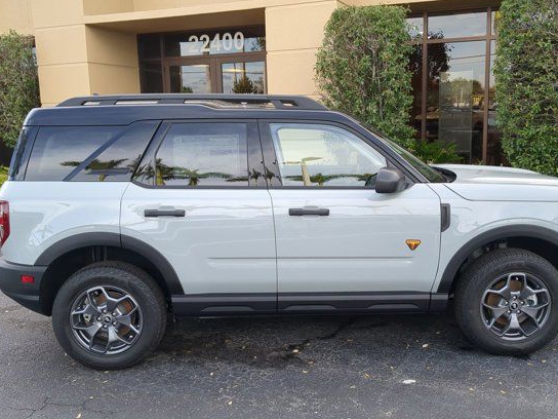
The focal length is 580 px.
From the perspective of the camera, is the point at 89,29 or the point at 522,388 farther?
the point at 89,29

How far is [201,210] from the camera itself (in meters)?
3.94

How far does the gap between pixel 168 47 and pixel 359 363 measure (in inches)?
469

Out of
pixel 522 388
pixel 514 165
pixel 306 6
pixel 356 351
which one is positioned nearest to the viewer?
pixel 522 388

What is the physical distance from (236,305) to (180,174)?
1.01 meters

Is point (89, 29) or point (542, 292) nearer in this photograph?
point (542, 292)

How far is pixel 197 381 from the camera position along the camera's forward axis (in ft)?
12.9

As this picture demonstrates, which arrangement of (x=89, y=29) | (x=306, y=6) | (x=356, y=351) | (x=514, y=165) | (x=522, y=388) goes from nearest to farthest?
(x=522, y=388)
(x=356, y=351)
(x=514, y=165)
(x=306, y=6)
(x=89, y=29)

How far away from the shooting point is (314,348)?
4391 mm

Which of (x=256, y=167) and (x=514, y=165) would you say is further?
(x=514, y=165)

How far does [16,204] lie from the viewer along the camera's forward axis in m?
4.02

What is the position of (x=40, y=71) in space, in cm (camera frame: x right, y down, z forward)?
(-537, -311, 1324)

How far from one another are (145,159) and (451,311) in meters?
2.94

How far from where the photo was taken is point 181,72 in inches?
567

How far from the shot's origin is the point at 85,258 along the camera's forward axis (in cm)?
427

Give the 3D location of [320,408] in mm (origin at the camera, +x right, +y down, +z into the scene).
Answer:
(254, 1213, 3484)

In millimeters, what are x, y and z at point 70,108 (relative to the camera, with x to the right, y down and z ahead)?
(-1481, -717, 4160)

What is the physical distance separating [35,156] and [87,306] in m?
1.12

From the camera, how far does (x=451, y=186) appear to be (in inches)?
158

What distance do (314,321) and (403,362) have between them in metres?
1.05

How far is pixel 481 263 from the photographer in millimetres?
4016

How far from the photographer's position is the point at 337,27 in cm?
991

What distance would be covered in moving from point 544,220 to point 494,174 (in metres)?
0.76
